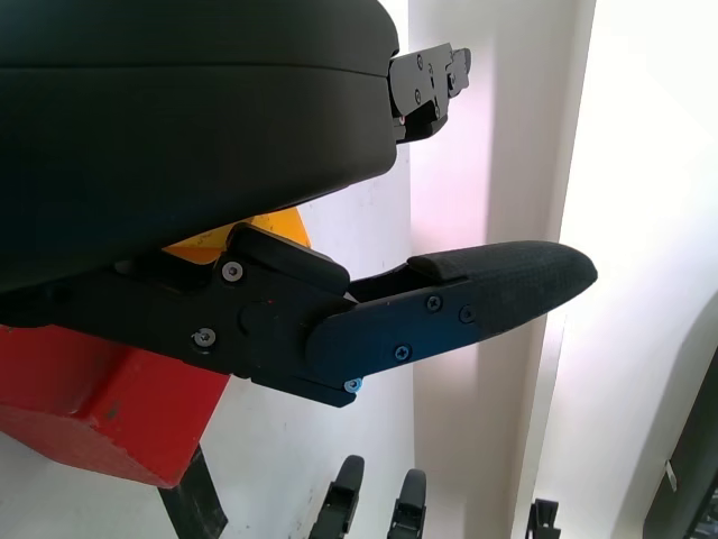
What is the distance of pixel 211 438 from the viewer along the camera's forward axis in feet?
0.759
